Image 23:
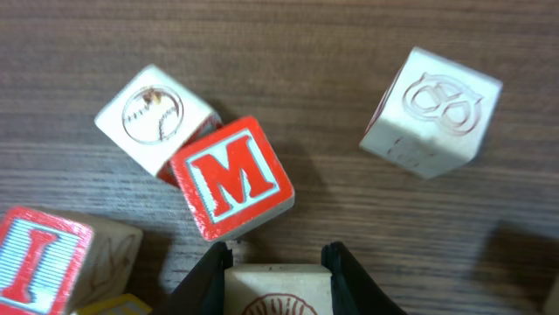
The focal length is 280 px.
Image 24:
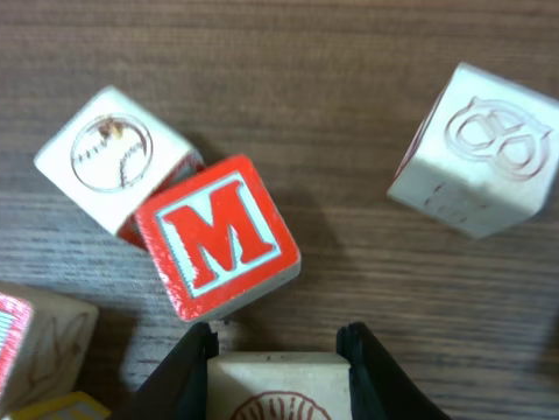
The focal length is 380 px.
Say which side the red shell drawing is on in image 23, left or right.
right
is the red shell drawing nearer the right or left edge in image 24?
right
